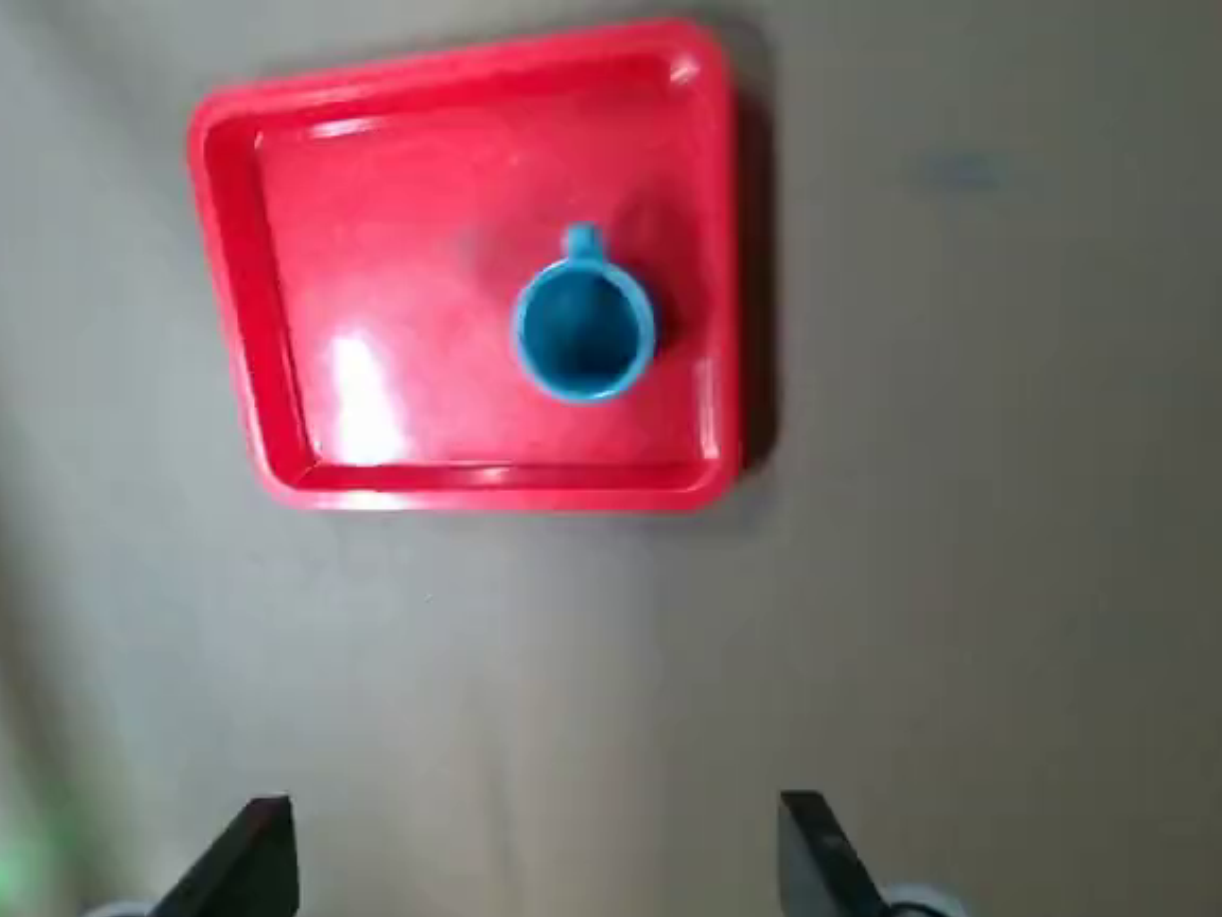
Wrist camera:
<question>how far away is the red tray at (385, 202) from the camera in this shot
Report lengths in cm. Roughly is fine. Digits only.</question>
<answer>51</answer>
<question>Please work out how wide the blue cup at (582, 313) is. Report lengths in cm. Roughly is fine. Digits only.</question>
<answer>8</answer>
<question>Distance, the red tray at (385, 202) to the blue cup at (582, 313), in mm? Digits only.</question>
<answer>145</answer>
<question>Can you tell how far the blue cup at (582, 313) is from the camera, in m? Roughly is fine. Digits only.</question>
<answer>0.49</answer>
